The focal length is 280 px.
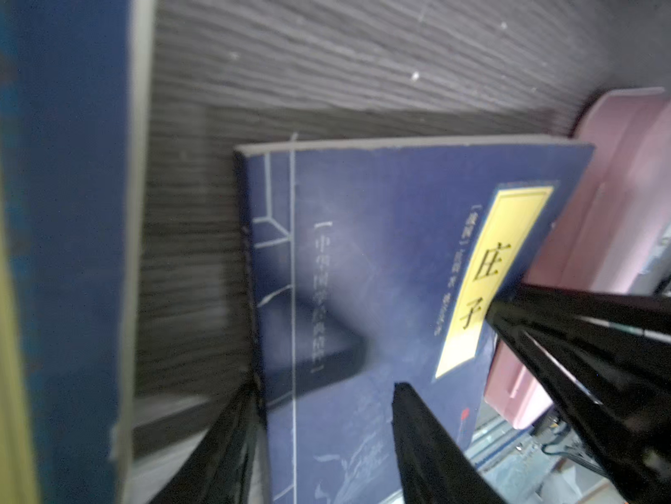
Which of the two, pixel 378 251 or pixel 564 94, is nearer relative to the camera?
pixel 378 251

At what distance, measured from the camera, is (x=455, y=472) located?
6.3 centimetres

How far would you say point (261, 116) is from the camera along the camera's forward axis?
0.06m

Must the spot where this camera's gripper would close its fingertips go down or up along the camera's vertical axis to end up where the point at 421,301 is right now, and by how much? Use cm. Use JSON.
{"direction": "up", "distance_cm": 3.1}

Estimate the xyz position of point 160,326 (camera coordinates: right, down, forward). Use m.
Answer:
(-0.041, 0.016, 0.063)

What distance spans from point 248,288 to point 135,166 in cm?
3.4

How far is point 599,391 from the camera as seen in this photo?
12.4 cm

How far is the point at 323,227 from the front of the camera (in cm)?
6.7

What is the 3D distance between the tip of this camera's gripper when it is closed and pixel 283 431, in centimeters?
1.4

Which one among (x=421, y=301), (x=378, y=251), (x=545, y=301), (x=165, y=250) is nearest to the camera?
(x=165, y=250)

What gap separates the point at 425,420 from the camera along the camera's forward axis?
0.08m

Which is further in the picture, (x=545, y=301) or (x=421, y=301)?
(x=545, y=301)

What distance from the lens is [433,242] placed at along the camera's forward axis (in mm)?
93

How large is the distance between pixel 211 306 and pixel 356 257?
0.04 metres

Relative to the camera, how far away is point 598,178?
13.5 centimetres

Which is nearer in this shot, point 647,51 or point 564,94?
point 564,94

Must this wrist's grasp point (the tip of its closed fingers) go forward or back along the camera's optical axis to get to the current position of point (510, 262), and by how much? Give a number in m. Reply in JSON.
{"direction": "forward", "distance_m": 0.033}

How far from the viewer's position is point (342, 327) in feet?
0.28

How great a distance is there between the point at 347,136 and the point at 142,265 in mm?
55

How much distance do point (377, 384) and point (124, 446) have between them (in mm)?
81

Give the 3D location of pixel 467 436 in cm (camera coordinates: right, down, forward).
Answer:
(8.8, 11.5, 19.8)

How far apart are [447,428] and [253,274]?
16.3 cm

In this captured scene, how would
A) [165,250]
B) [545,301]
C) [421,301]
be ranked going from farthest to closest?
[545,301] > [421,301] > [165,250]

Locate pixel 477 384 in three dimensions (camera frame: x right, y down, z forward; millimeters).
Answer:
(81, 71, 170)

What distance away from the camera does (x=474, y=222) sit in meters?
0.10

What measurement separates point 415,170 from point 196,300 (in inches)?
2.49

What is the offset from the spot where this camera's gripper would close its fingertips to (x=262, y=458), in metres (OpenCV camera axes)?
(-0.020, 0.020, 0.003)
